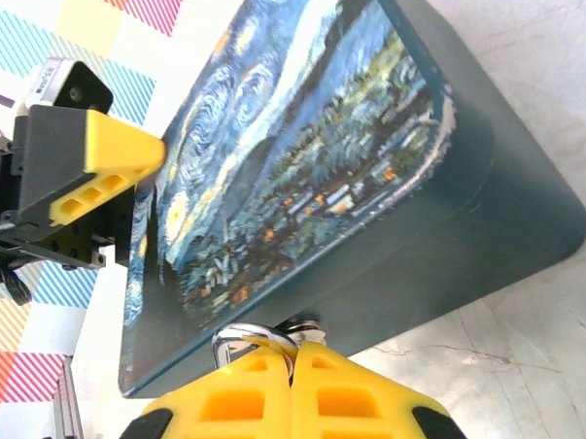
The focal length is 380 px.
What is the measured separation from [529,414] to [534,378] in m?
0.010

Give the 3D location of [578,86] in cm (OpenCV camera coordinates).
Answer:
(9.0, -4.2, 12.2)

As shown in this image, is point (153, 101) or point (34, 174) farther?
point (153, 101)

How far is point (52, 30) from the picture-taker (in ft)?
1.978

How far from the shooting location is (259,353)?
85 millimetres

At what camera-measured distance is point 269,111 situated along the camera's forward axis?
0.120 metres

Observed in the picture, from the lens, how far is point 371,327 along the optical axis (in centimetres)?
13.5

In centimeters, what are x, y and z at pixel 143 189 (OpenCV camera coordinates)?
(-8.6, -1.7, 21.6)

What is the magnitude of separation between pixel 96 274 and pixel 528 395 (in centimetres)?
70.9

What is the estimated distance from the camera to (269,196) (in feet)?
0.350

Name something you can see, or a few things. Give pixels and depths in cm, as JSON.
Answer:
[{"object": "padlock", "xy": [254, 337], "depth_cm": 8.8}, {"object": "starry-night tin", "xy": [299, 162], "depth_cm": 10.0}]

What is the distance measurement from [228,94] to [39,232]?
0.399 feet

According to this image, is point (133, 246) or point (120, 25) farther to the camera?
point (120, 25)

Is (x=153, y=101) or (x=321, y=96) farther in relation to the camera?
(x=153, y=101)

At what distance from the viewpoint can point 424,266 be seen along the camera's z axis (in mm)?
99

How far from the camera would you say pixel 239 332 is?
9.0 cm

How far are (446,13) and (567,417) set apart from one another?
0.531 feet

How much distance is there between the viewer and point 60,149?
178mm
